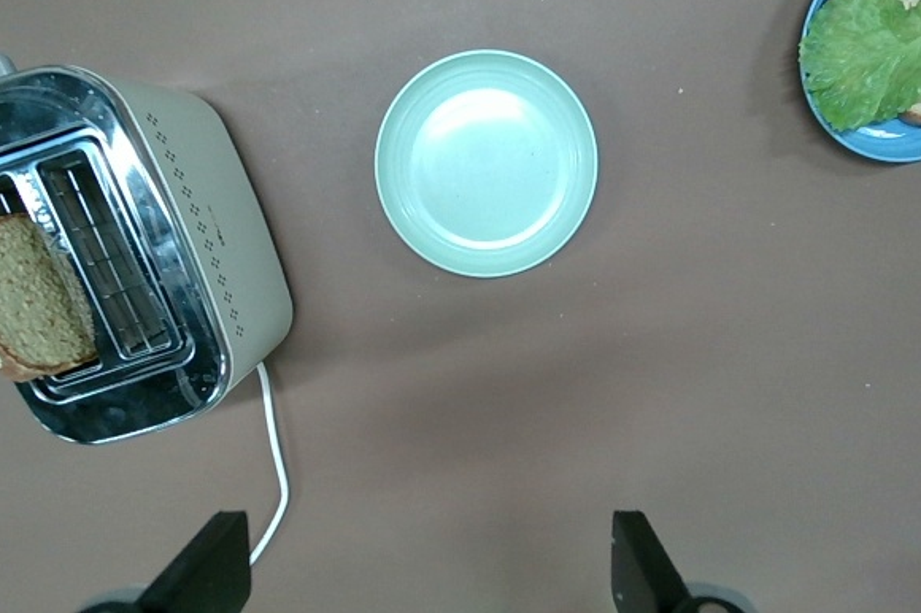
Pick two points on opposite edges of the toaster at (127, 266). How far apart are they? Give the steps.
Real size ≈ 24.3 cm
Edges: (56, 67), (182, 418)
Size in pixels = √((182 − 56)² + (418 − 67)²) = 373 px
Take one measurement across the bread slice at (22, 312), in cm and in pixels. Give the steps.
Real size ≈ 10.9 cm
Edges: (1, 216), (37, 377)
Size in pixels = √((37 − 1)² + (377 − 216)²) = 165 px
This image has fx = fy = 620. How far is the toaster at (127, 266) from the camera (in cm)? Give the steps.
Distance = focal length × real size / size in pixels = 620 × 24.3 / 373 = 40.4 cm
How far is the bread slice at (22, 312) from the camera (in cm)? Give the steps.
Distance = focal length × real size / size in pixels = 620 × 10.9 / 165 = 41.0 cm
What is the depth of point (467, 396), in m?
0.622
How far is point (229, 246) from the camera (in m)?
0.475
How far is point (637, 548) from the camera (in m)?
0.128
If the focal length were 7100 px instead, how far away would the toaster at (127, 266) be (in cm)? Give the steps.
Distance = focal length × real size / size in pixels = 7100 × 24.3 / 373 = 462.5 cm
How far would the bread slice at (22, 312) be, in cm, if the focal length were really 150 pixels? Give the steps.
Distance = focal length × real size / size in pixels = 150 × 10.9 / 165 = 9.9 cm
